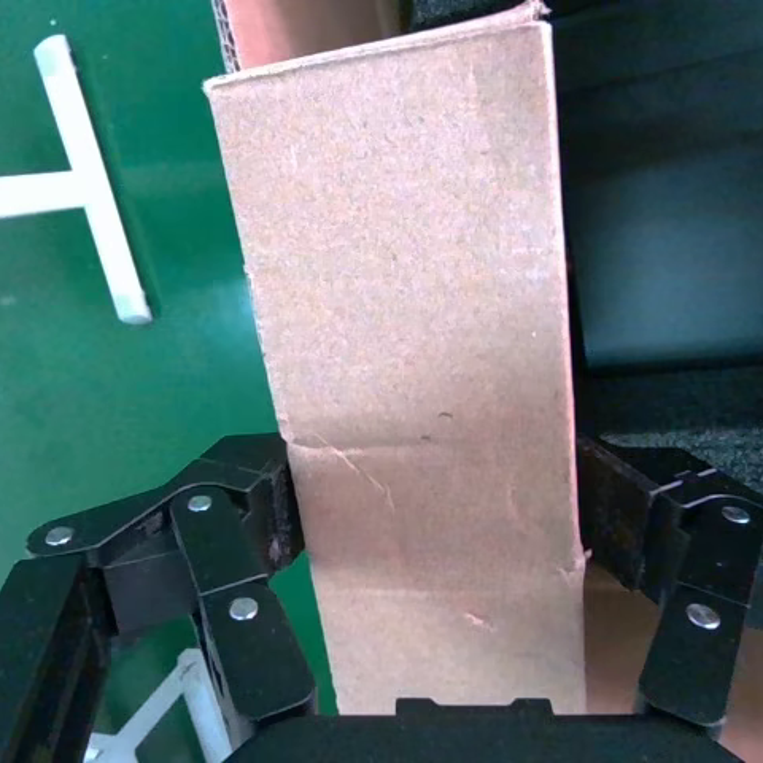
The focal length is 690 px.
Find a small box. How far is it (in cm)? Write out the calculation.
Pixel: (420, 366)
Opposite edges: (277, 415), (569, 353)
Size in the image = √((569 - 277)² + (415 - 353)²) = 299 px
Physical size ≈ 5.6 cm
Distance from the camera = focal length · physical size / size in the image = 690 · 5.6 / 299 = 12.9 cm
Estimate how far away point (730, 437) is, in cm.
33.9
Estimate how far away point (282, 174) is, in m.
0.119
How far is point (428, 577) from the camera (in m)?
0.140
